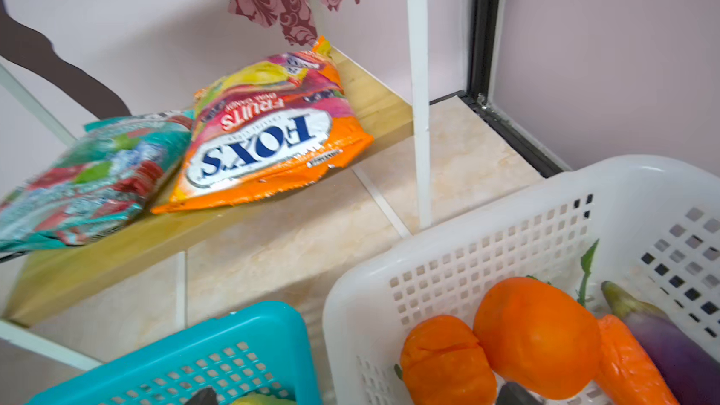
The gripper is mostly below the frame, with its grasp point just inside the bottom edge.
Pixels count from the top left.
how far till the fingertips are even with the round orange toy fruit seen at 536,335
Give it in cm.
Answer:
Estimated 7.0 cm.
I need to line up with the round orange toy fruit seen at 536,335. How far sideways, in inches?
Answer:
Probably 4.4 in right.
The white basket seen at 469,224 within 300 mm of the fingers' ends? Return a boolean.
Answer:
true
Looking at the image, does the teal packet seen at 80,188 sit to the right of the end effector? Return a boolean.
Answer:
false
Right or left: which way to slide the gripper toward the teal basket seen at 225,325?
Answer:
The teal basket seen at 225,325? left.
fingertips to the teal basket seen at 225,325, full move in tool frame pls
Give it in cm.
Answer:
Move 8.9 cm left, 5.2 cm down and 9.0 cm forward.
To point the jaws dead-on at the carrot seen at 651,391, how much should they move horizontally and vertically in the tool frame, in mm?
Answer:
The in-plane displacement from the gripper axis to the carrot seen at 651,391 amounts to 186 mm right and 75 mm down.
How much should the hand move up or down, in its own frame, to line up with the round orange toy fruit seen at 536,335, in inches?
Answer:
Shift 1.7 in down.
